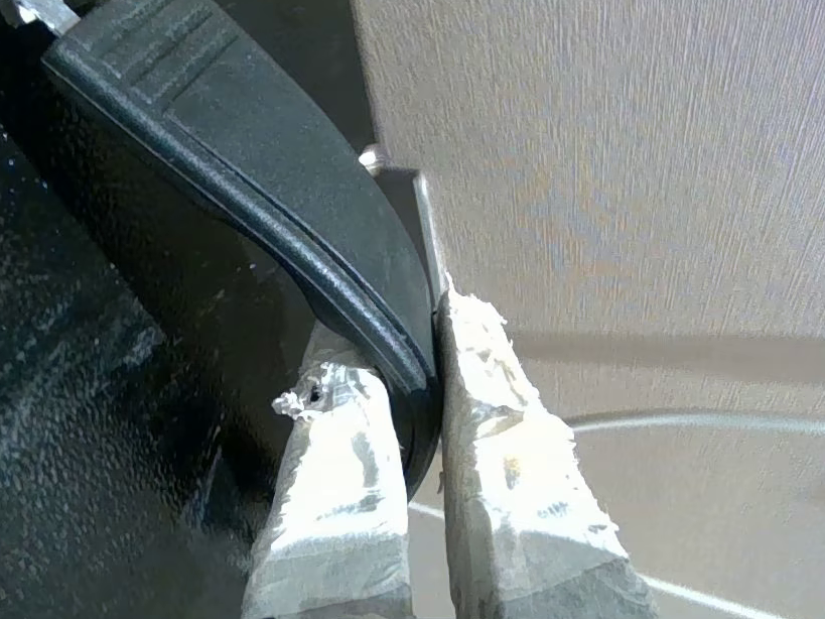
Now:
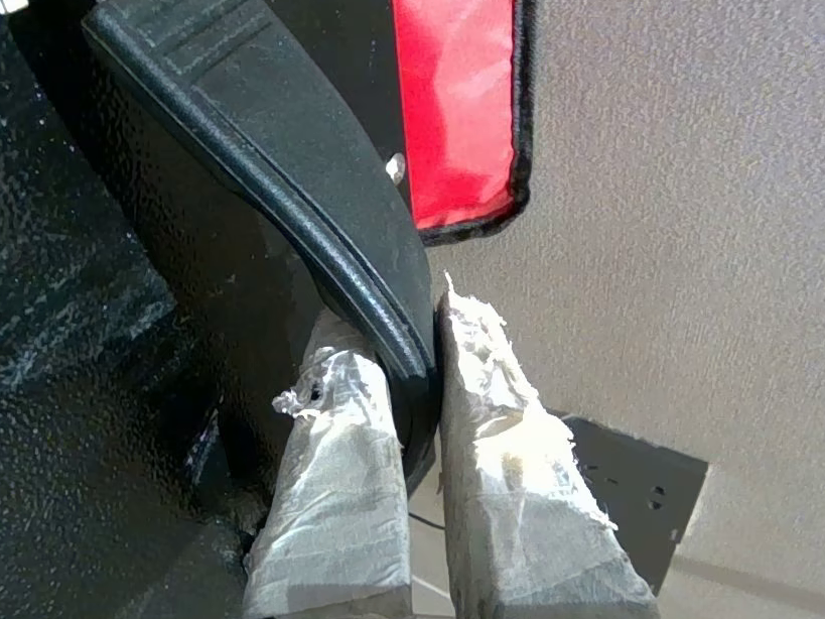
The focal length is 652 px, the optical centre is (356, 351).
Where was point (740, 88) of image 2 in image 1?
out of view
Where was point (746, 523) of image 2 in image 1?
[473, 263]
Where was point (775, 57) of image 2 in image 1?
out of view
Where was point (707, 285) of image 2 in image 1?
out of view
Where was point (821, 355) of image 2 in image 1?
out of view
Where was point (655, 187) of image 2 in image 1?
out of view
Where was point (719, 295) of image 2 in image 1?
out of view
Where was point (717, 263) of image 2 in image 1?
out of view
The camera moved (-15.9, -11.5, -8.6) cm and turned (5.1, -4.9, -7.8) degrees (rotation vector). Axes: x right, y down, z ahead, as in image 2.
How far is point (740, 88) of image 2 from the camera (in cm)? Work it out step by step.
In image 1: out of view, so can't triangulate
Estimated depth ≈ 25.8 cm
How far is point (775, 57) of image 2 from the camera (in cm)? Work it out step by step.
In image 1: out of view, so can't triangulate
Estimated depth ≈ 24.5 cm
